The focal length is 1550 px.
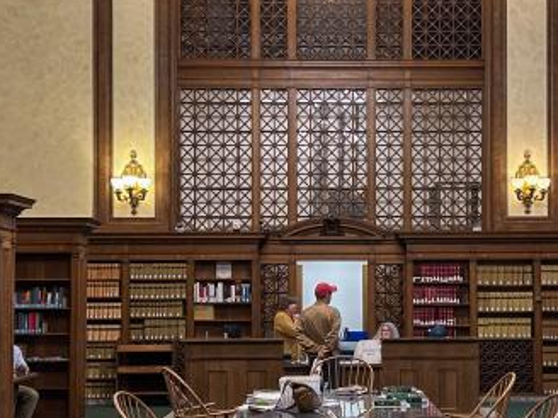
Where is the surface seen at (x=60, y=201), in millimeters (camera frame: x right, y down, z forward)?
(-2514, -88, 18011)

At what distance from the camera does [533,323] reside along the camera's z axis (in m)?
17.0

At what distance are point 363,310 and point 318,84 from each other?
275 cm

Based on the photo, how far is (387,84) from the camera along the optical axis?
60.1 feet

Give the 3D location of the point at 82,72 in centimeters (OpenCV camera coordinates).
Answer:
(-226, -158, 1804)

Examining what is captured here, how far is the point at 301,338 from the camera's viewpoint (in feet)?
41.3

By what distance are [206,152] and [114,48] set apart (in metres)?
1.62

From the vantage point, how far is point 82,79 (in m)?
18.1

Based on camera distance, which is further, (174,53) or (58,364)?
(174,53)

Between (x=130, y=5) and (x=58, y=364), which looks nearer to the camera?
(x=58, y=364)

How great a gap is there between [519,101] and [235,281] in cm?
404

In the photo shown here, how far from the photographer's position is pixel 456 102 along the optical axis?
18.4 m

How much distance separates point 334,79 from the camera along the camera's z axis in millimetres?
18289

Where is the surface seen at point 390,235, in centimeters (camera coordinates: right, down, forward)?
(127, 30, 1762)

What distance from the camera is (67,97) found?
18042 mm

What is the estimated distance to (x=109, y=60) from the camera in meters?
18.2

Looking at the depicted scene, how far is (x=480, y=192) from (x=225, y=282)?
3.32m

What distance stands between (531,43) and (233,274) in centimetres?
451

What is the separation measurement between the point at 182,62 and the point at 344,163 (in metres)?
2.25

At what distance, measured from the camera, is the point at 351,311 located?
59.4 ft

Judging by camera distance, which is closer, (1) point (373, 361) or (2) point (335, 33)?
(1) point (373, 361)
